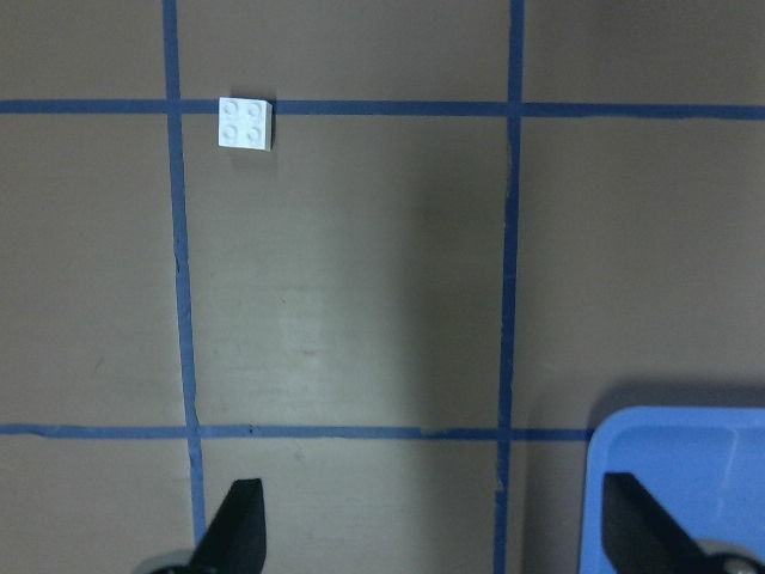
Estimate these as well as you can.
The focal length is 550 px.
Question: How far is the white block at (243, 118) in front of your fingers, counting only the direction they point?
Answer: 233 mm

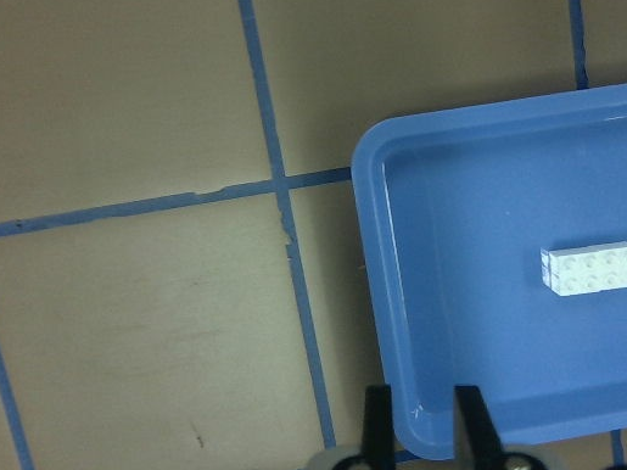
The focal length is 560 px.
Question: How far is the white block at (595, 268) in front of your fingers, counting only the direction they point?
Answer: 278 mm

